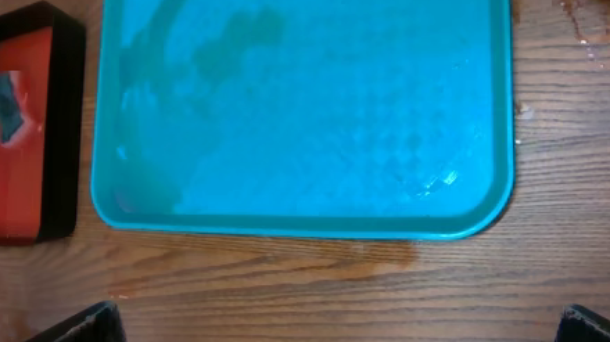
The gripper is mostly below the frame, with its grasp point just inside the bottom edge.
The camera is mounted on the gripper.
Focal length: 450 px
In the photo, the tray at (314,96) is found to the left of the gripper.
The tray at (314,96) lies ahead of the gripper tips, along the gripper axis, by 30.0cm.
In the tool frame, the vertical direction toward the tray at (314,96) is down.
